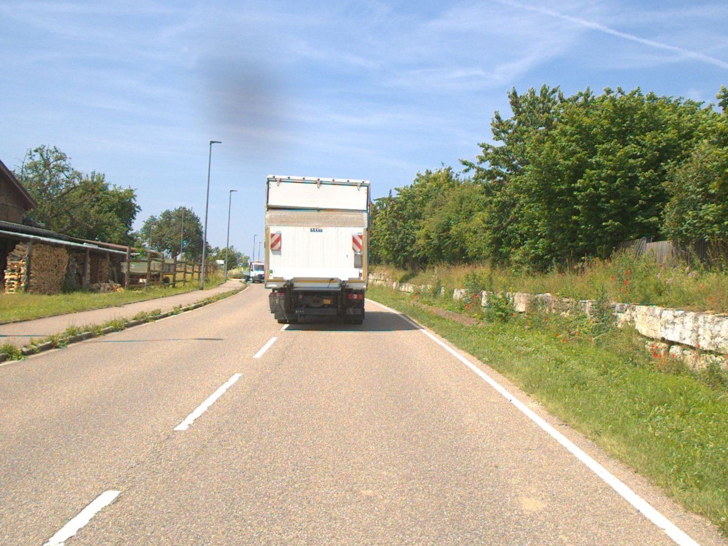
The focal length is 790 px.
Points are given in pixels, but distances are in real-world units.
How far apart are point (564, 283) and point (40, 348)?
1311 cm

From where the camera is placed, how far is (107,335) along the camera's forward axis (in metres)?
17.1

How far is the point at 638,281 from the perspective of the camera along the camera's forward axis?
49.4 feet

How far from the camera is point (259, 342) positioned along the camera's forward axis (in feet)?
52.1

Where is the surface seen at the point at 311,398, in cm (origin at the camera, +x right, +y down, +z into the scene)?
(-60, 140, 919)

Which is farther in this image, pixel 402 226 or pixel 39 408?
pixel 402 226

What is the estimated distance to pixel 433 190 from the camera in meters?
53.2

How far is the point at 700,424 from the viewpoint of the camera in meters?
7.86

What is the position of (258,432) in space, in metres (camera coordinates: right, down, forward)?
(-0.97, 1.42, 7.36)

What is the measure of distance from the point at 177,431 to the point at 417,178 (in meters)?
51.2

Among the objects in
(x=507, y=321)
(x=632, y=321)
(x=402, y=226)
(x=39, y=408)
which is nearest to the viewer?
(x=39, y=408)

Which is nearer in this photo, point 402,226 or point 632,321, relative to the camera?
point 632,321

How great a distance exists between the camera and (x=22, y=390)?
9621 mm

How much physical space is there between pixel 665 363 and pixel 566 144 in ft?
40.1

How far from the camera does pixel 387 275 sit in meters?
62.1

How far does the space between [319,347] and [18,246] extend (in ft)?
67.2

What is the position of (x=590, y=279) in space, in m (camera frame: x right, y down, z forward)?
(5.46, 0.16, 18.75)

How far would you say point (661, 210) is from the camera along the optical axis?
2102 cm

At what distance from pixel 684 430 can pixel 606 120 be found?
51.5ft

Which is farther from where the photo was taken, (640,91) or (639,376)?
(640,91)

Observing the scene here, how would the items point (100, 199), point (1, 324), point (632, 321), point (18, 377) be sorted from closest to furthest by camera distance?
point (18, 377) → point (632, 321) → point (1, 324) → point (100, 199)

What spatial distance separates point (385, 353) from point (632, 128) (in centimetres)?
1177

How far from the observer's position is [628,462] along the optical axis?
6369 mm
